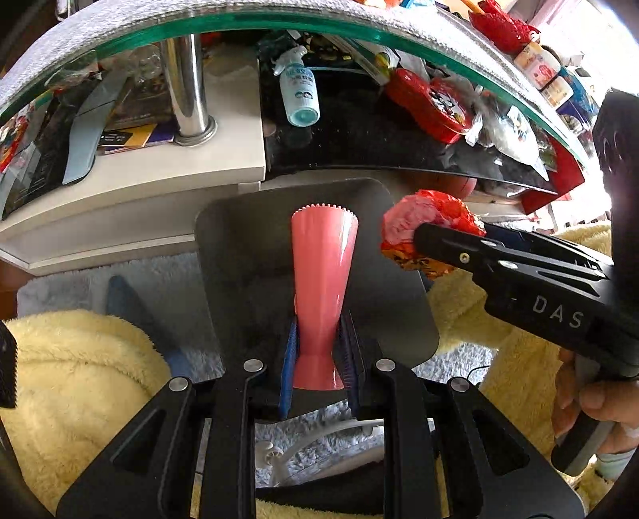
Tell me how far into the scene the spray bottle at (300, 95) sits, measured from the camera.
1) 0.236 meters
2) 0.153 meters
1)

Verify: the spot at (264, 275) has smaller depth from the camera than the wad at (408, 220).
1) Yes
2) No
2)

When you look at this picture and think about how far things are from the camera, which would you say is nearer, the spot at (272, 150) or the chrome leg at (191, 92)?
1) the chrome leg at (191, 92)
2) the spot at (272, 150)
1)

Estimate the camera's range to the dark grey dustpan at (255, 255).
1) 0.354 meters
2) 0.639 meters
3) 0.196 meters
4) 0.108 meters
3)

What distance is the spot at (435, 212) from the camera at?
1) 0.135 meters
2) 0.082 meters
1)

What's the 3D distance the wad at (408, 220) to the chrome leg at (191, 92)?
1) 0.132 meters
2) 0.216 meters
2)

